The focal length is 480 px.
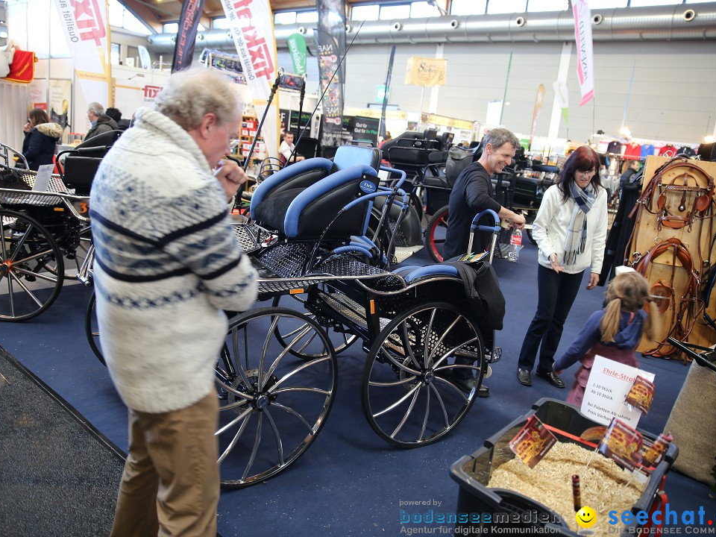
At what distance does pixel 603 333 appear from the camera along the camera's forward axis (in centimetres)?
259

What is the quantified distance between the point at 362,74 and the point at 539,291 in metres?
18.2

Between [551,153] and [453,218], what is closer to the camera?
[453,218]

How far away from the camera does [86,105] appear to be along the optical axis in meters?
7.63

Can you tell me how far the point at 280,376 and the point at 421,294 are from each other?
115 centimetres

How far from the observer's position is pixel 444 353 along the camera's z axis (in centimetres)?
270

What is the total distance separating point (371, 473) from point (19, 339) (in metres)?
2.59

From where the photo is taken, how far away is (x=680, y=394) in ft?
8.74

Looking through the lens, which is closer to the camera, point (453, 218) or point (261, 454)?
point (261, 454)

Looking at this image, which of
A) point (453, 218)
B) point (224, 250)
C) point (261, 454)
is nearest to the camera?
point (224, 250)

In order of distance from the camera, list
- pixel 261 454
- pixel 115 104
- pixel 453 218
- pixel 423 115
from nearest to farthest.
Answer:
1. pixel 261 454
2. pixel 453 218
3. pixel 115 104
4. pixel 423 115

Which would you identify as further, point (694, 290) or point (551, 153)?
point (551, 153)

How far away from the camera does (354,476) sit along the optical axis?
2319 mm

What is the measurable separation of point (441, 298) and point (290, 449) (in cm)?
109

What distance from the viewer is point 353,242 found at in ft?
9.24

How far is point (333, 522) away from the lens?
2019 mm

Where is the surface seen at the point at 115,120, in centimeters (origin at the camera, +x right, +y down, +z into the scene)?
(-347, -211, 683)

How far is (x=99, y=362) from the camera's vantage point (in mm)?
3055

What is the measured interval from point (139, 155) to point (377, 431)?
1.76 meters

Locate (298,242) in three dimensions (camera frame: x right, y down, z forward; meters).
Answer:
(-0.34, -0.15, 2.73)

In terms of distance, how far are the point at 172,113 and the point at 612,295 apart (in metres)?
2.37

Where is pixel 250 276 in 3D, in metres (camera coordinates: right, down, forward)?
(-0.29, 0.02, 1.30)

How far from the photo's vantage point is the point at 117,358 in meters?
1.28
